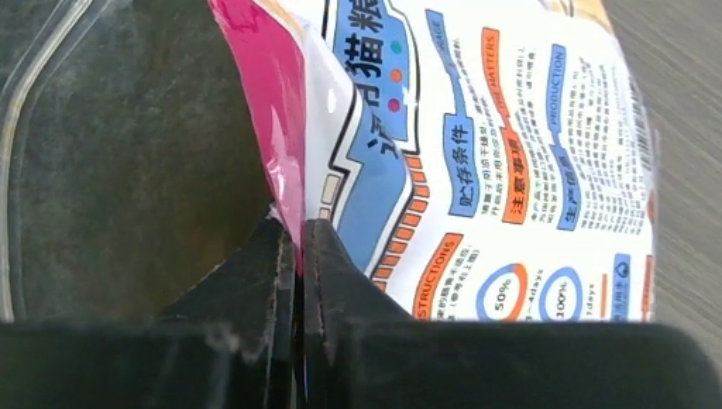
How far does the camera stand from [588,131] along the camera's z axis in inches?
9.20

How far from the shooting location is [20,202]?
13.6cm

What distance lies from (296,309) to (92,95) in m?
0.080

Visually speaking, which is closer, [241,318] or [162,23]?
[241,318]

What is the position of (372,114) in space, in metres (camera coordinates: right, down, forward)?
(0.003, -0.023, 0.152)

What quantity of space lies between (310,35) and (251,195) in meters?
0.046

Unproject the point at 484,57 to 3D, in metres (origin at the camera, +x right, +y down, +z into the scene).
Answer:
(0.040, -0.049, 0.200)

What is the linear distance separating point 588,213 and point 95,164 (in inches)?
6.54

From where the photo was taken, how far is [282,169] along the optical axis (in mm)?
123

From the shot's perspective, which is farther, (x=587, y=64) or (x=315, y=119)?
(x=587, y=64)

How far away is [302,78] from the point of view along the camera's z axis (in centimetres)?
13.6

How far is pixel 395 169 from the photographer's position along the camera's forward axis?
0.161 metres

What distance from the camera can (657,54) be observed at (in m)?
0.470

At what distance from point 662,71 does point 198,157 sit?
1.385 ft

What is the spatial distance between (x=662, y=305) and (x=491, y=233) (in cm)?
33.1

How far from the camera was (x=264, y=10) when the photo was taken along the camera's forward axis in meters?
0.134

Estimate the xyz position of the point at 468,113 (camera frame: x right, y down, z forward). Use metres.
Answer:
(0.033, -0.028, 0.188)

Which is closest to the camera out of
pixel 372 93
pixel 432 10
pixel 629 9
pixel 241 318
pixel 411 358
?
pixel 411 358

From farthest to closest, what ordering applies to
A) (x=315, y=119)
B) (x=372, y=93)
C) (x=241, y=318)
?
(x=372, y=93)
(x=315, y=119)
(x=241, y=318)

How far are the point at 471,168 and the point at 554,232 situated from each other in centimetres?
4.4

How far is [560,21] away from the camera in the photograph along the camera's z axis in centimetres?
23.4

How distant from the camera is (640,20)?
0.468 metres

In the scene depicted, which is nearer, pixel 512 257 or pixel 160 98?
pixel 160 98
